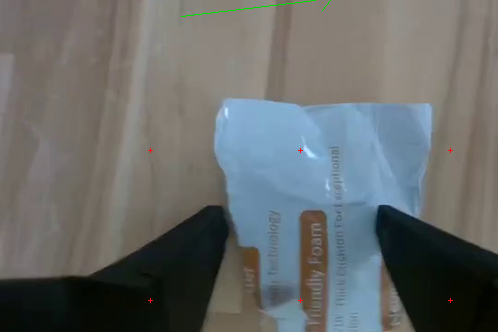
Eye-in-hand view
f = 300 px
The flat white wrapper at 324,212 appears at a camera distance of 4 inches.
